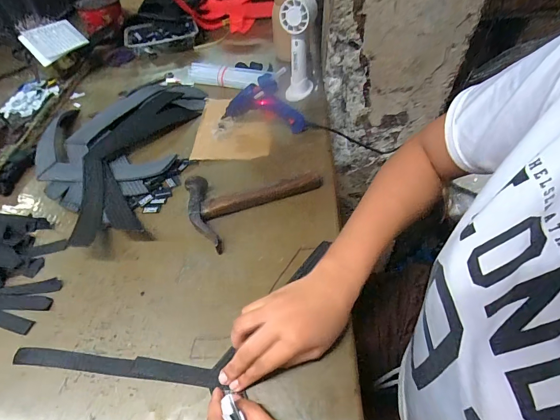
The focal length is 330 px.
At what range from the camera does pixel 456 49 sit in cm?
51.5

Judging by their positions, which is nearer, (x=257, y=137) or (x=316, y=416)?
(x=316, y=416)

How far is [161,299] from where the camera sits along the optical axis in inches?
14.82

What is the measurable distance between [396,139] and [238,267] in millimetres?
429

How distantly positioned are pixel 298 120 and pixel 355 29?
155 millimetres

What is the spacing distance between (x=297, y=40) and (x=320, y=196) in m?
0.29

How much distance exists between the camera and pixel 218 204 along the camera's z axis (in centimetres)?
43.9

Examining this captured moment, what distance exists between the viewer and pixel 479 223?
260 millimetres

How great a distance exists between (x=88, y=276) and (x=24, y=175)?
0.786 feet

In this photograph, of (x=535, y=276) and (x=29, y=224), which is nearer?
(x=535, y=276)

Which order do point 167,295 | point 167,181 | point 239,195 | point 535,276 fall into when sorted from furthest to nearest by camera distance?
point 167,181
point 239,195
point 167,295
point 535,276

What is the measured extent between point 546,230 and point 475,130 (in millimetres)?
141

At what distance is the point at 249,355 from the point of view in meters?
0.29

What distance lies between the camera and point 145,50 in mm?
760

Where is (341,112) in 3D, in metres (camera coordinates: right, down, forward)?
(0.123, -0.195, 0.662)

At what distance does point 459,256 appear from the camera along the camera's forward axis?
0.27 m

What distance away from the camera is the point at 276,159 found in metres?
0.51

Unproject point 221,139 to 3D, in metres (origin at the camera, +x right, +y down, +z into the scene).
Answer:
(-0.100, -0.119, 0.548)

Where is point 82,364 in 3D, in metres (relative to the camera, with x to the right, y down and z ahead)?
(-0.208, 0.162, 0.334)

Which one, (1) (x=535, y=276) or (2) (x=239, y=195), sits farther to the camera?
(2) (x=239, y=195)

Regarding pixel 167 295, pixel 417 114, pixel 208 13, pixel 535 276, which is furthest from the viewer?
pixel 208 13

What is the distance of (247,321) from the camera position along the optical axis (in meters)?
0.31

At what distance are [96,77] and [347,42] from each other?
55.9 cm
